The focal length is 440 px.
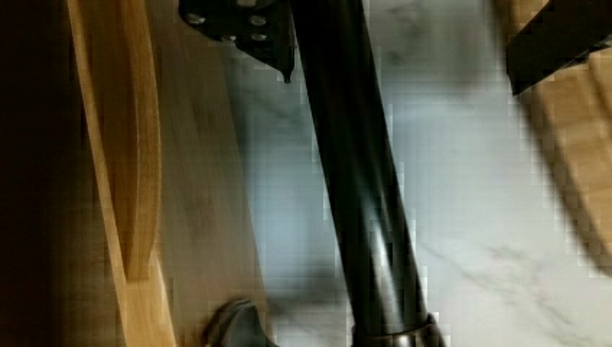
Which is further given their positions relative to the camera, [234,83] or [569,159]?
[234,83]

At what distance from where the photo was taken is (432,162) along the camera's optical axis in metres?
0.213

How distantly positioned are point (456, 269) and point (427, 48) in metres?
0.106

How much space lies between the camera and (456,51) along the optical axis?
21.4cm

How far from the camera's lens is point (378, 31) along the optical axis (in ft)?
0.715

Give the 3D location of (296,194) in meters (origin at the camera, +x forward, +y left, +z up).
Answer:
(0.219, 0.008, -0.013)

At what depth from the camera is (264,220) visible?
0.220m

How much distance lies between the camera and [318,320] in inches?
8.52

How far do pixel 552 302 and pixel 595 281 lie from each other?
0.022 meters

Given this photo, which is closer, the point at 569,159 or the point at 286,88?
the point at 569,159

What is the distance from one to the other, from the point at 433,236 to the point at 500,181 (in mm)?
40

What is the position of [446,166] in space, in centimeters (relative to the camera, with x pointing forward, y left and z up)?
(21.3, -6.4, 0.1)

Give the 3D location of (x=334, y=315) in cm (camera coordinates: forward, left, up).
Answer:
(21.6, -1.0, -7.1)

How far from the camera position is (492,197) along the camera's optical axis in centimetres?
21.0

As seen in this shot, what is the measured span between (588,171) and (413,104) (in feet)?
0.262

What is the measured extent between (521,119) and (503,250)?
2.45 inches

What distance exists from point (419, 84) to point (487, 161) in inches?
1.91

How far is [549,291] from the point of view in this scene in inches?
8.14

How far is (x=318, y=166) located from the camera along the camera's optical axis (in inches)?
8.61

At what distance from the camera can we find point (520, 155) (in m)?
0.210
